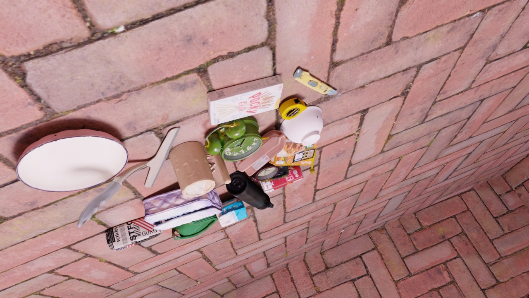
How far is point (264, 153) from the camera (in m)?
0.930
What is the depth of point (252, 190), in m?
1.147
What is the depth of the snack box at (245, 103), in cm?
78.9
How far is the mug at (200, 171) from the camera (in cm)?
88.3
